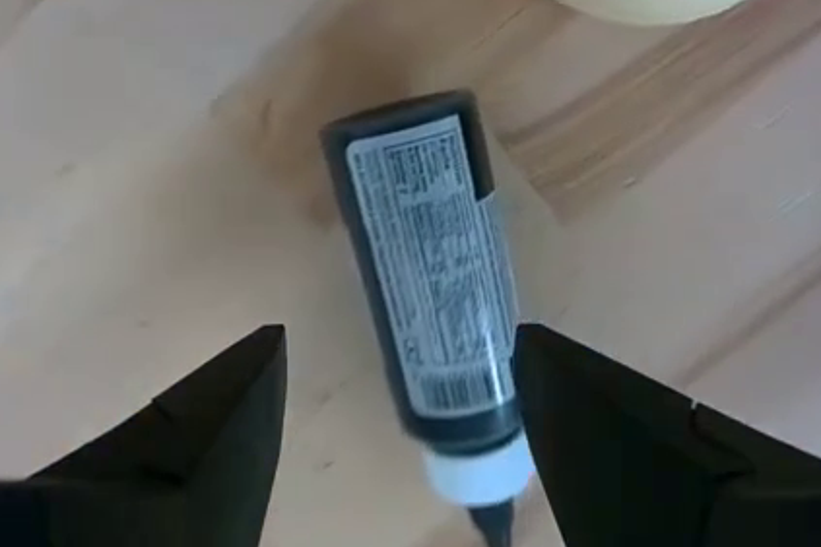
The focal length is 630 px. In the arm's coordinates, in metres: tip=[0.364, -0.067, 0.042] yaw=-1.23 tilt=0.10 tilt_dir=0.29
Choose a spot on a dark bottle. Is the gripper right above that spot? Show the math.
Dark bottle: pixel (429, 297)
Spot straight below the gripper: (394, 298)
Error right in the picture ≈ 0.008 m
Error up in the picture ≈ 0.000 m
Picture right, in the arm's axes = (cos(yaw), sin(yaw)) = (cos(-1.23), sin(-1.23)) = (0.334, -0.942)
Picture up, in the arm's axes = (-sin(yaw), cos(yaw)) = (0.942, 0.334)
Move = error right × picture right + error up × picture up = 0.008 × (0.334, -0.942) + 0.000 × (0.942, 0.334) = (0.003, -0.008) m
Target = tip + move = (0.364, -0.067) + (0.003, -0.008) = (0.367, -0.075) m
Distance to move = √(0.003² + (-0.008)²) = 0.009 m
Lined up (within 0.02 m)? 0.009 < 0.02, so yes
